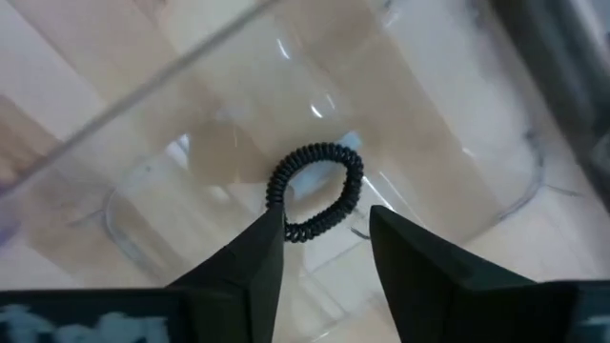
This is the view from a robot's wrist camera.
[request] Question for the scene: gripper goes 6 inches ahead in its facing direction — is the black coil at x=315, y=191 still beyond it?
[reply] No
